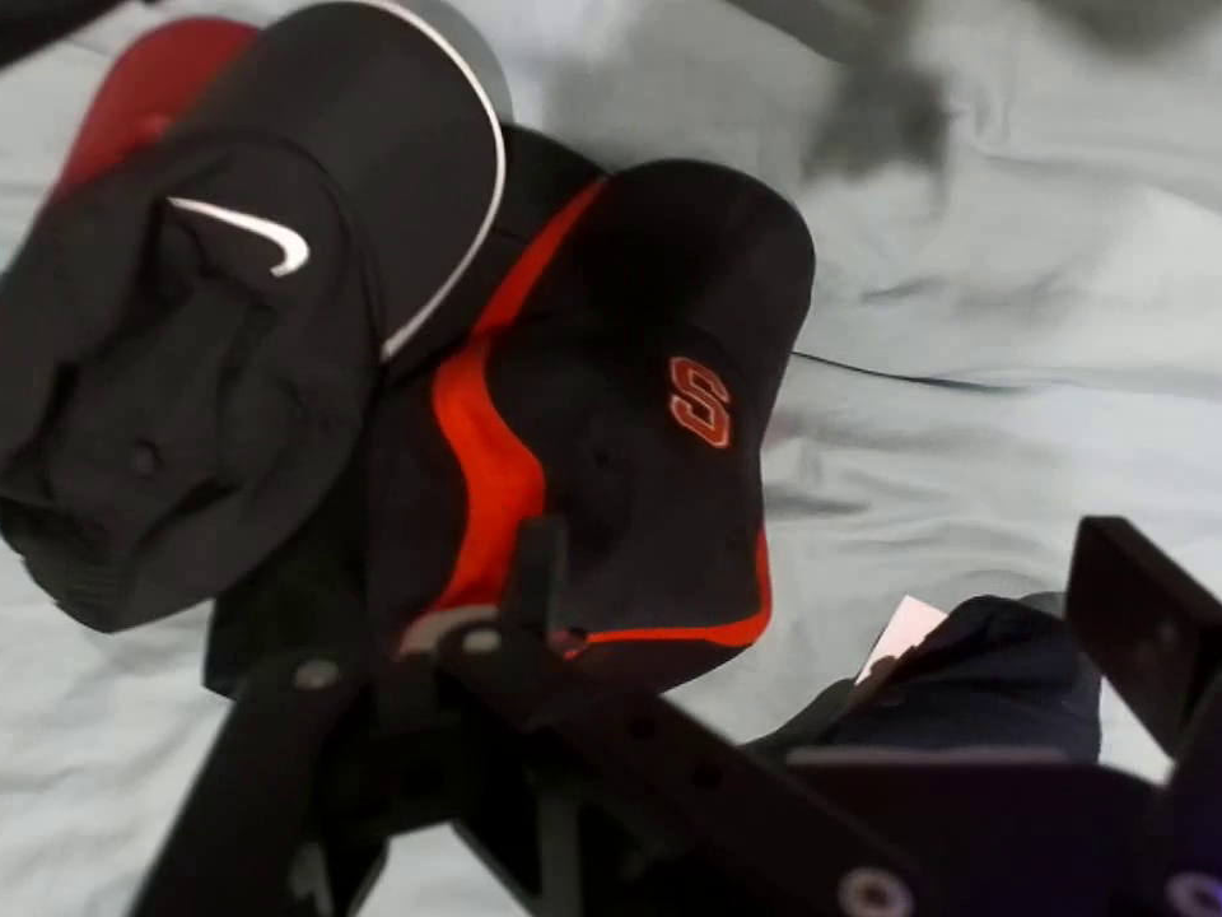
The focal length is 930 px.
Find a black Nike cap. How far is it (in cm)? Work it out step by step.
Position in the image: (222, 278)
Endpoints: (58, 198), (371, 396)
Apparent size = √((371 - 58)² + (396 - 198)²) = 370 px
Real size ≈ 13.5 cm
Distance = focal length · real size / apparent size = 930 · 13.5 / 370 = 33.9 cm
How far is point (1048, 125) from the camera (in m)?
0.426
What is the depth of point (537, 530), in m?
0.150
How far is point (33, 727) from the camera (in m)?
0.514
